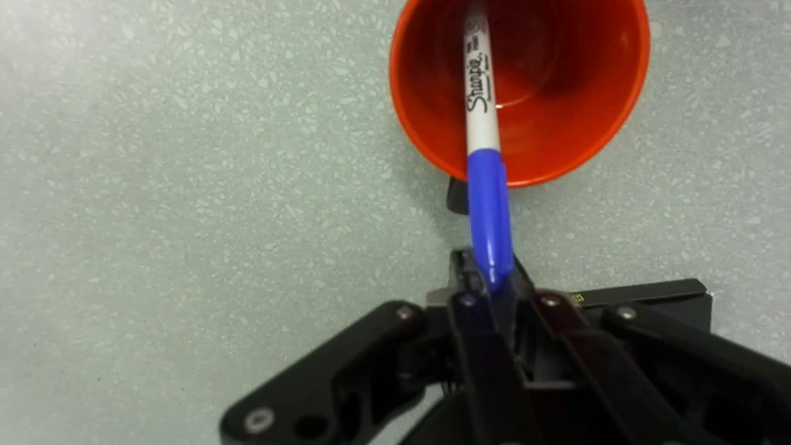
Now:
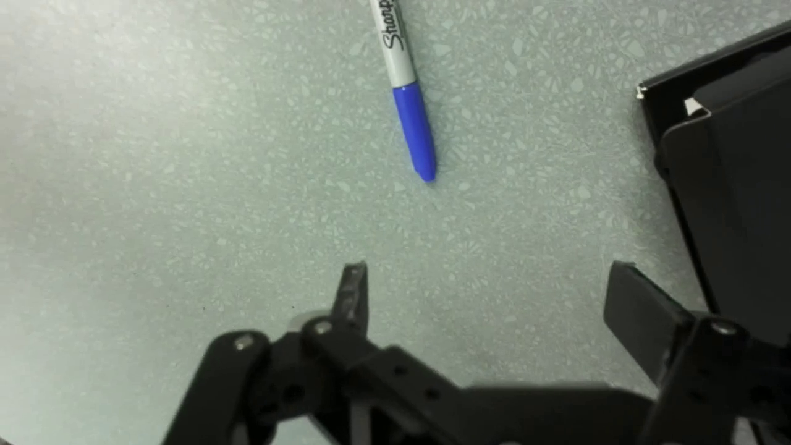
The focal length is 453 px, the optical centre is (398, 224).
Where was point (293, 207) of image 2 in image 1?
[199, 326]
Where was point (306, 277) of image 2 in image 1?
[200, 371]
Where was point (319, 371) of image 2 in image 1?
on the gripper
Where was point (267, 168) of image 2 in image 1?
[184, 297]
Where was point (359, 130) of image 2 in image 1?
[262, 290]
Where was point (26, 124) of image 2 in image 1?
out of view
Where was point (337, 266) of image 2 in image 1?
[228, 369]
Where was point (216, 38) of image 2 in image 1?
[161, 211]
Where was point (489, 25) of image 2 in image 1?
[361, 256]
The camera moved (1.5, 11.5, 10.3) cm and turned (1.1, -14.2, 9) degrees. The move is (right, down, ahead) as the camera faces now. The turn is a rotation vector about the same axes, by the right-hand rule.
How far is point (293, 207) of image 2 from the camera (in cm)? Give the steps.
Same point in image 1: (199, 326)
Lens distortion: small
Without the rotation = (199, 326) rotated by (-1.1, 14.2, -9) degrees = (338, 348)
Shift in y = 348 - 207 = 141 px
Pixels from centre = 348 - 224 = 124 px
Depth = (focal length * move down - pixels from centre * move ahead) / shift = (453 * 11.5 - 124 * 10.3) / 141 = (5209.5 - 1277.2) / 141 = 3932.3 / 141 = 27.9 cm
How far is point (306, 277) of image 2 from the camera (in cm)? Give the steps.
Same point in image 1: (200, 371)
Lens distortion: small
Without the rotation = (200, 371) rotated by (-1.1, 14.2, -9) degrees = (346, 390)
Shift in y = 390 - 277 = 113 px
Pixels from centre = 390 - 224 = 166 px
Depth = (focal length * move down - pixels from centre * move ahead) / shift = (453 * 11.5 - 166 * 10.3) / 113 = (5209.5 - 1709.8) / 113 = 3499.7 / 113 = 31.0 cm
